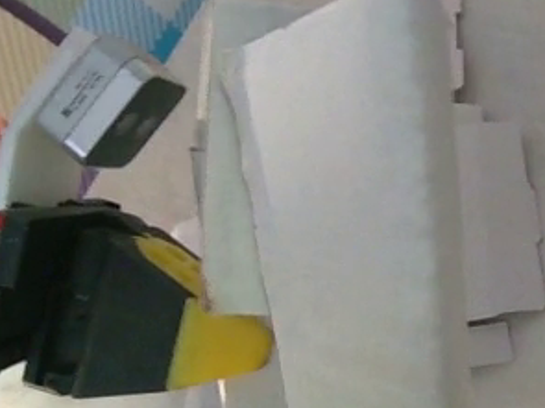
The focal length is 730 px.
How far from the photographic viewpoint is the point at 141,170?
0.697m

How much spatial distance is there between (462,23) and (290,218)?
0.479 meters

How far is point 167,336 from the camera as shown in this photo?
0.261 meters

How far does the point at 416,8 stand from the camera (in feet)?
0.232

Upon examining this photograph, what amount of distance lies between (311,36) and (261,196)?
2.1 centimetres

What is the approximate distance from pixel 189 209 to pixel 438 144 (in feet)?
1.857

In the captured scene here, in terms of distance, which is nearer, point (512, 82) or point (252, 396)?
point (252, 396)

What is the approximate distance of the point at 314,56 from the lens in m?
0.080

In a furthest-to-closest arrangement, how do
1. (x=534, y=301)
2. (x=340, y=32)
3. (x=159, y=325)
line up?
(x=534, y=301), (x=159, y=325), (x=340, y=32)

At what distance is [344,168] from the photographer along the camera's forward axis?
0.256 ft

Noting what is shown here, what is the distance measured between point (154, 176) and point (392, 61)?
62.1 cm

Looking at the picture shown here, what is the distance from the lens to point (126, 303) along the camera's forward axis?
263 millimetres

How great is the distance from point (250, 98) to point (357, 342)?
32 mm

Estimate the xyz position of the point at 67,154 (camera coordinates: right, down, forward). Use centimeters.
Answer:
(-7.5, -1.8, 28.5)

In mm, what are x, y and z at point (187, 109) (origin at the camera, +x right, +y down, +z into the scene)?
(-76, -86, 693)

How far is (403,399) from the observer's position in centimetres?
7.4

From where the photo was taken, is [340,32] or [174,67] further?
[174,67]

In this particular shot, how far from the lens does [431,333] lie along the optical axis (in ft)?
0.233

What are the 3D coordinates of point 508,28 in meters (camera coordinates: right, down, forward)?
(0.165, -0.123, 0.496)

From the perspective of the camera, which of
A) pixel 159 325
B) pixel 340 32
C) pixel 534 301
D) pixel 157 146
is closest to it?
pixel 340 32

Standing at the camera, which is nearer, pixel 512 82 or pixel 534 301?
pixel 534 301

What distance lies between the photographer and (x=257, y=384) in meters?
0.275

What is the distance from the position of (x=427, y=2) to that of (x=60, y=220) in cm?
21.2
